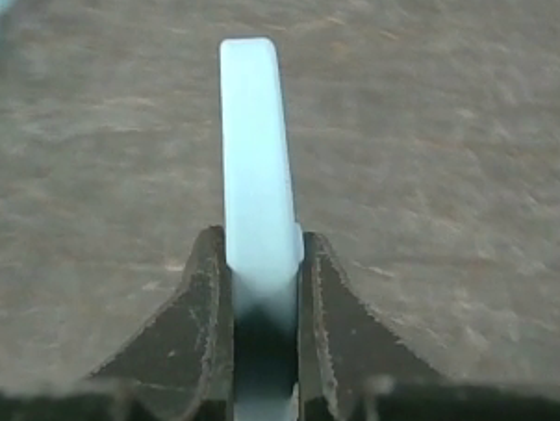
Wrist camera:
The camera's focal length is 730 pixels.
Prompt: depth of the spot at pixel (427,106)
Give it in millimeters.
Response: 496

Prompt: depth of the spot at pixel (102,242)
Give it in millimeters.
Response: 459

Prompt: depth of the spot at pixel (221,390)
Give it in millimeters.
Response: 78

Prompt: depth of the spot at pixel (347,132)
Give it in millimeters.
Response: 489

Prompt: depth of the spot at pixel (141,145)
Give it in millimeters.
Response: 490

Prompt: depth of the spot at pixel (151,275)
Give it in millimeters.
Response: 448

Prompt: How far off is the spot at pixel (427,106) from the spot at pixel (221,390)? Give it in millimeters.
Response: 441

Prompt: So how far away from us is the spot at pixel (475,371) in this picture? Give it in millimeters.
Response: 414

